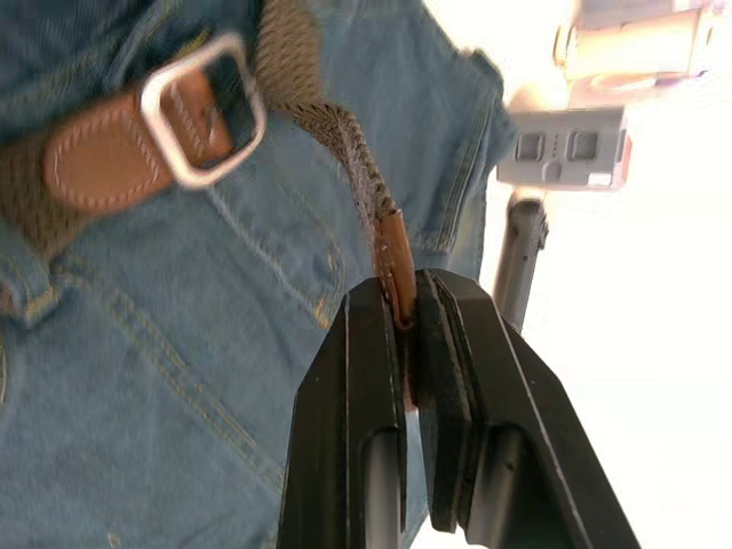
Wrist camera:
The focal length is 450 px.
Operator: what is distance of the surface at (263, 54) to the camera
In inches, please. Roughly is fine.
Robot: Looks like 7 in.
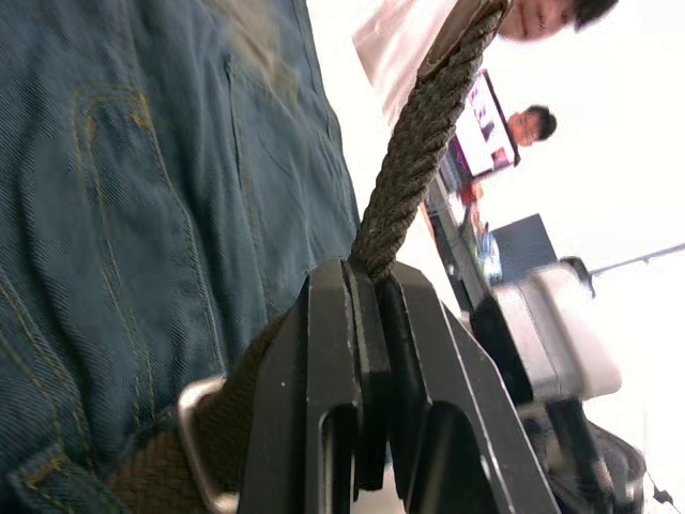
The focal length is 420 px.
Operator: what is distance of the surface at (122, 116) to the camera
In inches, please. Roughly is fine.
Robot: Looks like 7 in.
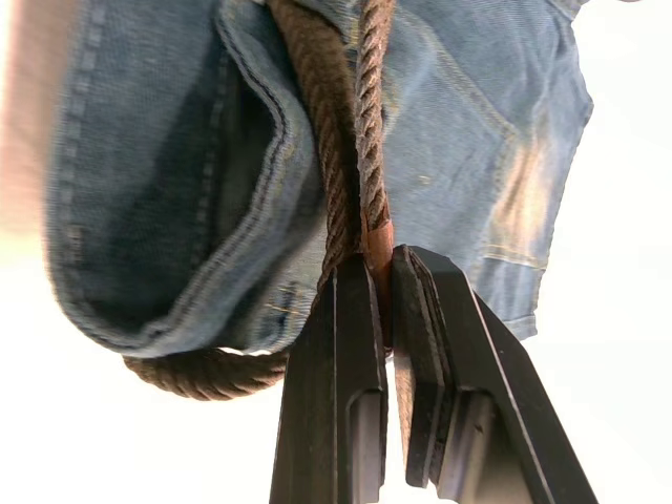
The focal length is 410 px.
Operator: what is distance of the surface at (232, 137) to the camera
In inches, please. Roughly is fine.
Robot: Looks like 5 in.
